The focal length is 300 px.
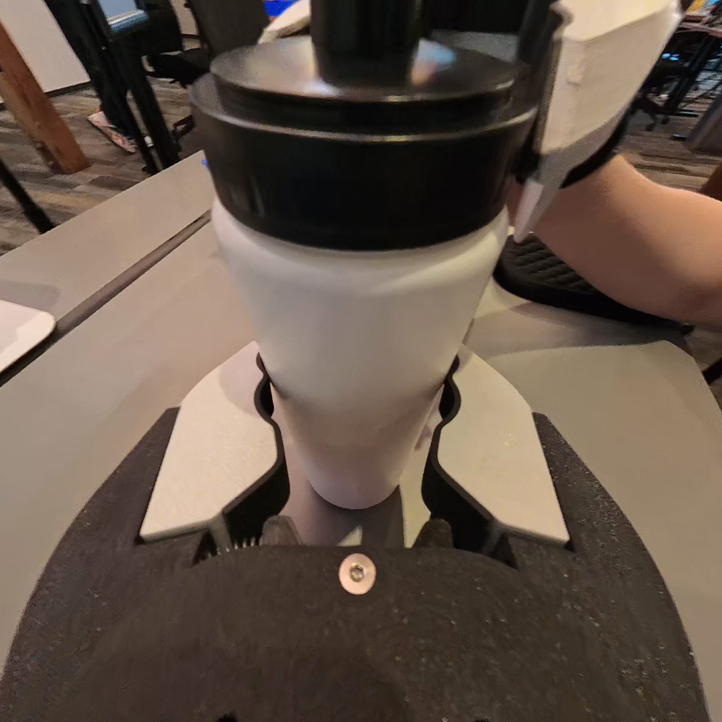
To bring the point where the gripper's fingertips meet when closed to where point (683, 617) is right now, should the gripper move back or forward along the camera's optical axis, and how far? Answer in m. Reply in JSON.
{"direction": "forward", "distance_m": 0.025}

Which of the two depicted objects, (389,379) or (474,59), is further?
(389,379)

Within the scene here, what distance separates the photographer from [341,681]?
3.9 cm

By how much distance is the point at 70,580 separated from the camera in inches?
2.02

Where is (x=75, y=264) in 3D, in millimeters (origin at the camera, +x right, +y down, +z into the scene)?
(-334, -113, 354)

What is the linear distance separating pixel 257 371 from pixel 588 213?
27.2 cm

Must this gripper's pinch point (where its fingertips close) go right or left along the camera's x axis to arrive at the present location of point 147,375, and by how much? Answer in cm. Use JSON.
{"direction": "left", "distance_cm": 18.2}

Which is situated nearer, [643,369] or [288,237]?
[288,237]

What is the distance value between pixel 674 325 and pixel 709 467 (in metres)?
0.16

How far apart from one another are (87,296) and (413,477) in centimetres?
37.7

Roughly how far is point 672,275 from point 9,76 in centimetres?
316.3

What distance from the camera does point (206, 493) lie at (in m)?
0.07

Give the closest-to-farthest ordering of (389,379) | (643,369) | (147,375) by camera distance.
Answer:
(389,379)
(147,375)
(643,369)

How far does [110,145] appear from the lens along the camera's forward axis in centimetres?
259.0

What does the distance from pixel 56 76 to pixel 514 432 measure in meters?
5.67

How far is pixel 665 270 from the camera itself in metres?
0.25

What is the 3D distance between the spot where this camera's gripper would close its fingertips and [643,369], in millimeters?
299

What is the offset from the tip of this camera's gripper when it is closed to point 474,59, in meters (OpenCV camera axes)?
(0.022, -0.047, -0.089)

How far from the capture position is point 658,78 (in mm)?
3062

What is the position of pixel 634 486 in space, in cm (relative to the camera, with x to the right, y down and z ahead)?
(19.5, 8.9, 21.5)

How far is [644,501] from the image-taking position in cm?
20.9

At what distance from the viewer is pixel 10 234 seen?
5.549 ft

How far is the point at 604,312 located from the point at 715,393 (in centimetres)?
140.4

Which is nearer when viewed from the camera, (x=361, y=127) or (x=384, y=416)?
(x=361, y=127)

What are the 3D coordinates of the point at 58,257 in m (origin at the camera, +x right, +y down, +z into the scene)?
(-0.361, -0.123, 0.362)

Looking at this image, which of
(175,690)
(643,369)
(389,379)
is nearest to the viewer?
(175,690)

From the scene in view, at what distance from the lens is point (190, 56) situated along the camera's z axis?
7.167 ft
